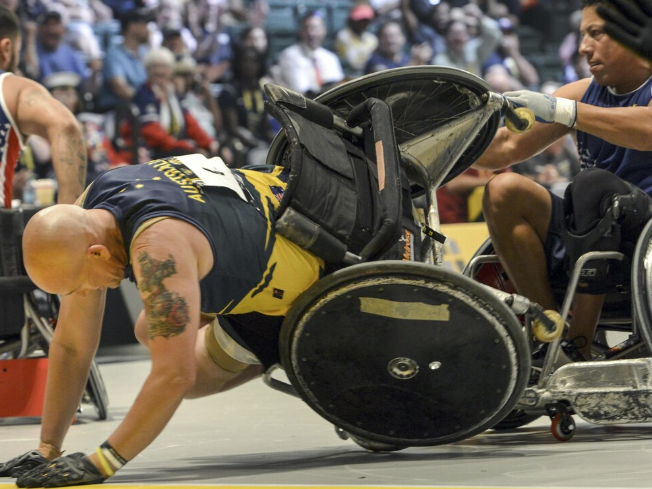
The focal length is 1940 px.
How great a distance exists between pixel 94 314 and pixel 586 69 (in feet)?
57.1

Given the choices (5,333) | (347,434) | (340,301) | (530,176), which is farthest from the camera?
(530,176)

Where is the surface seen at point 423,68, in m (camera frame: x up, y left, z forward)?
(0.59, -0.32, 6.43)

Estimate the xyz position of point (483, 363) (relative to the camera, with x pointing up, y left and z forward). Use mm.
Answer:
(-344, -454, 5573)

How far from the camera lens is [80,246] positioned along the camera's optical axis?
508cm

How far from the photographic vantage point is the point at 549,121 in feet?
22.7

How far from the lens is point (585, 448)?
6.25 meters

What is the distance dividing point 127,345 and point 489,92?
832cm

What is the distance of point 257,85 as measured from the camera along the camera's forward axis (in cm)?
2024

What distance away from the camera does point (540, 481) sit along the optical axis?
16.4 ft

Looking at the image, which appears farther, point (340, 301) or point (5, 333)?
point (5, 333)

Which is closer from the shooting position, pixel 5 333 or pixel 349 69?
pixel 5 333

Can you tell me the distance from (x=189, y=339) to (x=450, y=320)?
823 mm

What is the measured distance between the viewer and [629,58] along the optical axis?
719 centimetres

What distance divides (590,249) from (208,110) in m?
12.9

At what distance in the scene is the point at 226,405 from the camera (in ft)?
31.3

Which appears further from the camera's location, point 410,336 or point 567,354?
point 567,354

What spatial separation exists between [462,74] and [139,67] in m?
12.5

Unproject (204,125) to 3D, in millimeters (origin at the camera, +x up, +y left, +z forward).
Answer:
(1176, 1196, 19081)

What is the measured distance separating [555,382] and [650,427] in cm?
103

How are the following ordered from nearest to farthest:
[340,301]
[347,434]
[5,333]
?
1. [340,301]
2. [347,434]
3. [5,333]

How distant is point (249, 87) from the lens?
2019cm

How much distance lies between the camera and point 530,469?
17.8ft
